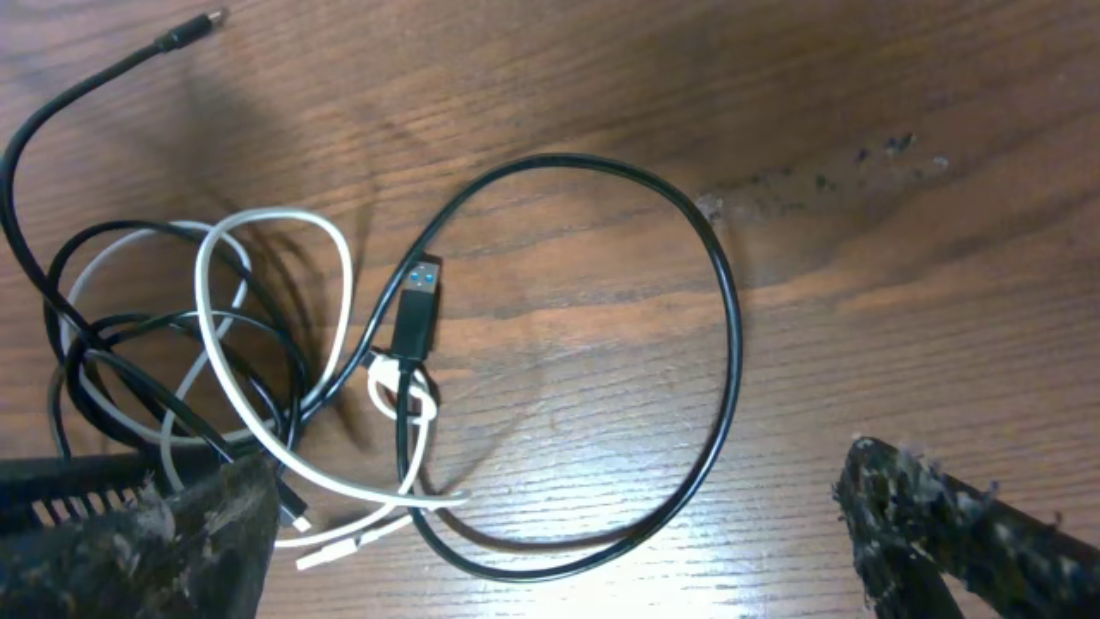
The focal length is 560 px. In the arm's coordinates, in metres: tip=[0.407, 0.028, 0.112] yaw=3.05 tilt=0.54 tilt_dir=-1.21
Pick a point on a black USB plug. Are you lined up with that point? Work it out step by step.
Black USB plug: at (415, 327)
Where the gripper would land: (626, 417)
Error right in the picture ≈ -0.083 m
Error up in the picture ≈ 0.034 m
Picture right, in the arm's axes = (cos(yaw), sin(yaw)) = (cos(3.05), sin(3.05)) = (-0.996, 0.091)
Picture up, in the arm's axes = (-sin(yaw), cos(yaw)) = (-0.091, -0.996)
Move = error right × picture right + error up × picture up = -0.083 × (-0.996, 0.091) + 0.034 × (-0.091, -0.996) = (0.080, -0.041) m
Target = tip + move = (0.407, 0.028) + (0.080, -0.041) = (0.487, -0.013) m
Length of the move = √(0.080² + (-0.041)²) = 0.090 m
Lined up (within 0.02 m)? 0.090 ≥ 0.02, so no
